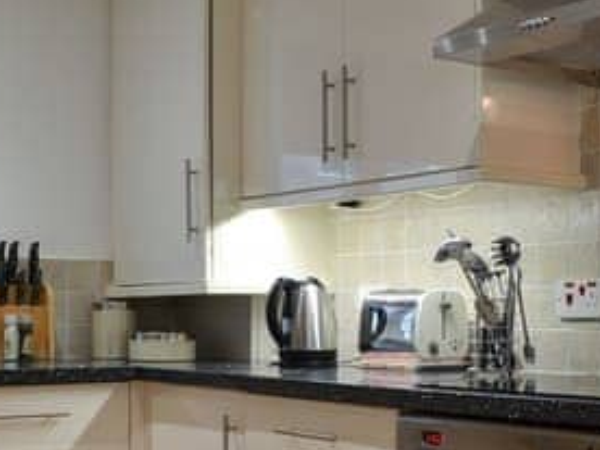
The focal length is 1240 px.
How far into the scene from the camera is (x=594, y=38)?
8.18 ft

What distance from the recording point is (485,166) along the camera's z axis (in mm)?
2772

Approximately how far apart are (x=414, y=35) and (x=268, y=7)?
2.23 feet

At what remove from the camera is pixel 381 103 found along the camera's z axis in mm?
3091

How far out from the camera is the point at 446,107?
2881mm

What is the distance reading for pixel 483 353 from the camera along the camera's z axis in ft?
9.87

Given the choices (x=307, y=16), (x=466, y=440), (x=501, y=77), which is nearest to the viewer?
(x=466, y=440)

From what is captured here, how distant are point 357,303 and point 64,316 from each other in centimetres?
103

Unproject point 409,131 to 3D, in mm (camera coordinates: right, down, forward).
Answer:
(265, -224, 2996)

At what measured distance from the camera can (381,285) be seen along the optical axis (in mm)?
3560

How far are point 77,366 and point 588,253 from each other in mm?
1415

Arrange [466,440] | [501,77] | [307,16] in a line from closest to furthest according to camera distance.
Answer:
[466,440], [501,77], [307,16]

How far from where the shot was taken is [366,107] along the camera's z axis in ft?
10.3

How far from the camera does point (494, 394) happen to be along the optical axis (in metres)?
2.21

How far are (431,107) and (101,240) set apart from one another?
5.21ft

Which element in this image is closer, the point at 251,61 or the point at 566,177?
the point at 566,177

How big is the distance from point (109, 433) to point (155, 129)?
1018 mm

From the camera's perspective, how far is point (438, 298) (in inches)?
127

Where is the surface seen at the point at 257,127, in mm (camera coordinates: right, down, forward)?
(-118, -277, 3593)

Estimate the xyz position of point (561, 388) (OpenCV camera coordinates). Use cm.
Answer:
(50, 31, 235)

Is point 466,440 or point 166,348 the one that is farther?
point 166,348

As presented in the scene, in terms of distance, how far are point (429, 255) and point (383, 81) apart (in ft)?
1.79

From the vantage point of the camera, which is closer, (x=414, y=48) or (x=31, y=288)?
(x=414, y=48)
